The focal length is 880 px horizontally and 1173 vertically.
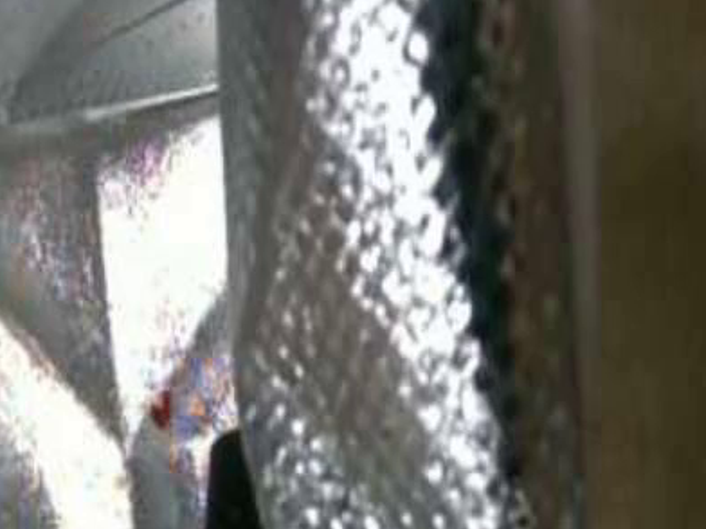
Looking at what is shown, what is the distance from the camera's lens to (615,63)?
0.774 m

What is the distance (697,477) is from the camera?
659 mm

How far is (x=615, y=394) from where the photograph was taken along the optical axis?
0.675 metres

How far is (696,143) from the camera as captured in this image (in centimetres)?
75.0

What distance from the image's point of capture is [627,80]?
0.766 metres

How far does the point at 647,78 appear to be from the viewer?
0.767m
